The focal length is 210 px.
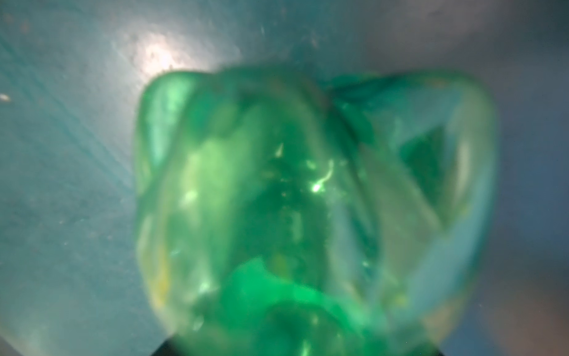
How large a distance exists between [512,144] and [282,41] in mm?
93

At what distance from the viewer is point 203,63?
2.68 inches

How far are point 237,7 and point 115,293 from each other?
134 millimetres

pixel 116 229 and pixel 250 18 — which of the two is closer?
pixel 250 18

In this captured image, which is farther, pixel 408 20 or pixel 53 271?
pixel 53 271

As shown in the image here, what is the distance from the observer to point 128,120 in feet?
0.248

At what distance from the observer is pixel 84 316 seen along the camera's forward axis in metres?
0.117

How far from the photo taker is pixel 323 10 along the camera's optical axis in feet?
0.201

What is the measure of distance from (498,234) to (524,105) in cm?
5.4

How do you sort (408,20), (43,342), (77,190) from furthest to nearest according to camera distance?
(43,342), (77,190), (408,20)

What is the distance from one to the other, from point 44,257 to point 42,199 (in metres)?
0.031

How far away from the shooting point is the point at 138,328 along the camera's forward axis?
0.395ft

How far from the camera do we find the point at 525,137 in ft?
0.250

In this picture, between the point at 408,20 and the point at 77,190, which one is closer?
the point at 408,20

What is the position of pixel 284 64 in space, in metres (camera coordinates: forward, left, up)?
(0.068, 0.000, 0.036)

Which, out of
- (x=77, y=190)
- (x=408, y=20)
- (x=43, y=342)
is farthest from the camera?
(x=43, y=342)

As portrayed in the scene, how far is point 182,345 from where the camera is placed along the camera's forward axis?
0.063m

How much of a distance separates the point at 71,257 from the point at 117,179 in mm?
50

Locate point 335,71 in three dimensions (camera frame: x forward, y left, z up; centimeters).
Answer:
(6.9, -1.7, 3.4)

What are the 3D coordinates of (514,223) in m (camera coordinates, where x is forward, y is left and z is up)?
(0.091, -0.101, -0.019)

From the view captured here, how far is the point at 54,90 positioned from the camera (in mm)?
72

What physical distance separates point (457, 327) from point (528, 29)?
0.134 metres

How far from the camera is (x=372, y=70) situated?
6.8cm
